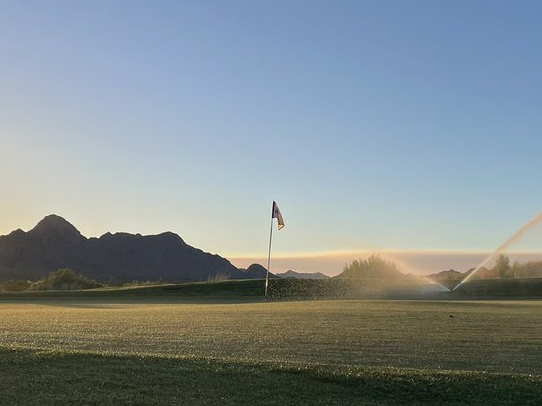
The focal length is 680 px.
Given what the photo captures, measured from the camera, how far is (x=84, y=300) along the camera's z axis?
4124 cm

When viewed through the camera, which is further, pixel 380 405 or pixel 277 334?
pixel 277 334

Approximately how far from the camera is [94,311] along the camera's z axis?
90.9 feet

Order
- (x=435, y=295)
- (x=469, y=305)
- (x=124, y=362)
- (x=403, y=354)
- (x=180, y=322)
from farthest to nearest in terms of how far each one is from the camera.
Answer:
(x=435, y=295) > (x=469, y=305) > (x=180, y=322) > (x=403, y=354) > (x=124, y=362)

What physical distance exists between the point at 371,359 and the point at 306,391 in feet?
15.2

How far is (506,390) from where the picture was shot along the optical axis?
8.17m

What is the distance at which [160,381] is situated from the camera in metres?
8.14

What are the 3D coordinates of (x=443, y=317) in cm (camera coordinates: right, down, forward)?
(607, 409, 2414)

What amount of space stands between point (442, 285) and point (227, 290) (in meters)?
20.8

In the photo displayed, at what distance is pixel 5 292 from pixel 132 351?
40.5 meters

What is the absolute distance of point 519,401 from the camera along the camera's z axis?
25.0 feet

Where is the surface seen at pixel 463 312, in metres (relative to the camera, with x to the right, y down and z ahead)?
(7.62, 4.41, 27.22)

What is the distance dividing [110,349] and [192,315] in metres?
13.2

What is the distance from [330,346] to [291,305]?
19745mm

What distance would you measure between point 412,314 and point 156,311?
409 inches

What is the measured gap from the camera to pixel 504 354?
45.2 ft

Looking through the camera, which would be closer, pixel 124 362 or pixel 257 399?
pixel 257 399

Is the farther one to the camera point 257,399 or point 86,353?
point 86,353

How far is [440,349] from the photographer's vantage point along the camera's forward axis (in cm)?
1428

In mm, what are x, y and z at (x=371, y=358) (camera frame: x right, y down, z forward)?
(1822, 2856, 12431)

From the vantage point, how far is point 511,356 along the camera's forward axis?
13495mm

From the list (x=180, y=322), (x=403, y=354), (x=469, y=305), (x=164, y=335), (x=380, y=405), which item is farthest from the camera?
(x=469, y=305)

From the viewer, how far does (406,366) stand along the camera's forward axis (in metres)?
10.9
